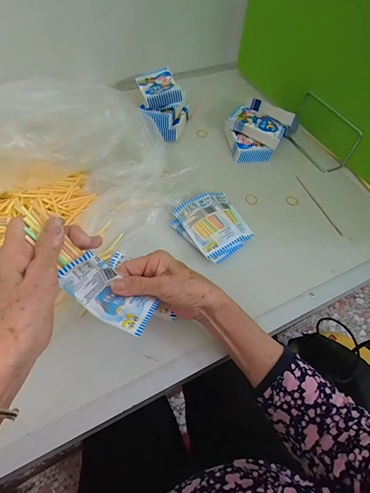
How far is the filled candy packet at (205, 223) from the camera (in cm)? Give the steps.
Edge pixels: (183, 202), (230, 255)
True span ≈ 11.1 cm
Span in the image = √((230 − 183)² + (255 − 202)²) = 71 px
Focal length ≈ 290 px
Distance from the camera = focal length × true span ÷ span in the image = 290 × 11.1 ÷ 71 = 45.3 cm
